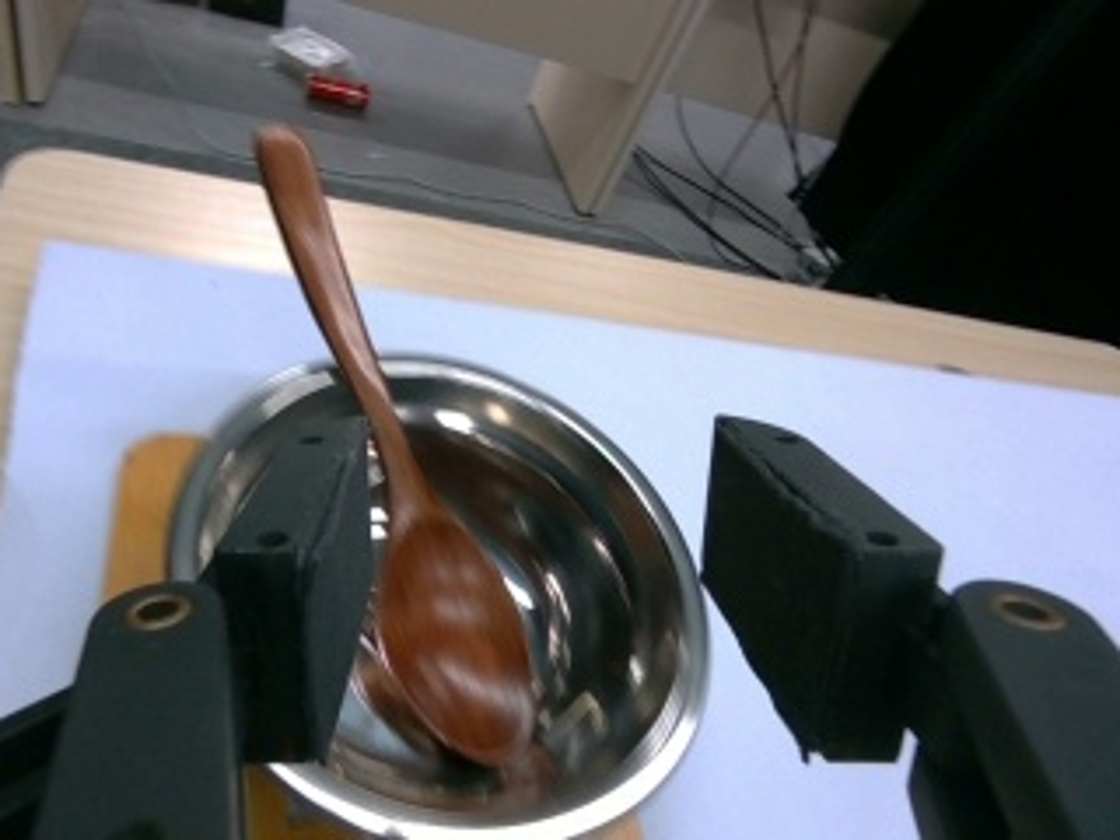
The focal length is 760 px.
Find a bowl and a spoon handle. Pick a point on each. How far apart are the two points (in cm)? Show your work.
Bowl: pixel (558, 505), depth ~ 23.5 cm
Spoon handle: pixel (285, 162), depth ~ 21.5 cm
Difference in the image plane ~ 12.8 cm
Depth difference = 23.5 - 21.5 = 2.0 cm
Total distance = sqrt(difference in the image plane**2 + depth difference**2) = sqrt(12.8**2 + 2.0**2) = 13.0 cm
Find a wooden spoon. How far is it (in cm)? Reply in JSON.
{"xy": [449, 635], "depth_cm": 20.0}
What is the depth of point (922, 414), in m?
0.40
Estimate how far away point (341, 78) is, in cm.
190.9
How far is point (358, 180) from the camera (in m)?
1.65
